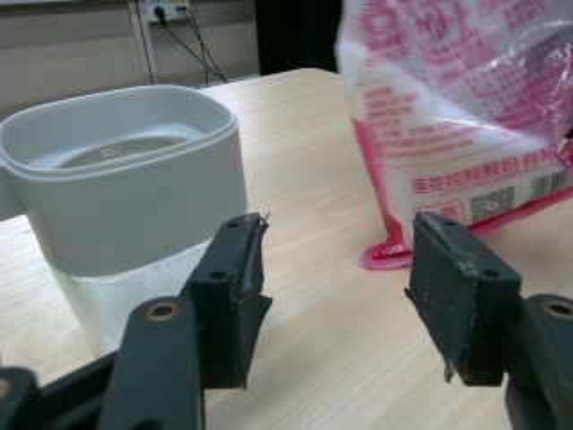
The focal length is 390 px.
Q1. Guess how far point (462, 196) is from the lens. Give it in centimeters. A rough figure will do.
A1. 20 centimeters.

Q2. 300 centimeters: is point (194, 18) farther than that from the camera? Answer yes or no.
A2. No.

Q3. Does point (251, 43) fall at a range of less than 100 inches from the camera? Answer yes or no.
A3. Yes.

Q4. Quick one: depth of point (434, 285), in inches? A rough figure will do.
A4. 3 inches.

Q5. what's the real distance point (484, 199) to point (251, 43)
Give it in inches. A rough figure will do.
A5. 66 inches.

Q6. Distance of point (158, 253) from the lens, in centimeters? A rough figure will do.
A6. 13 centimeters.

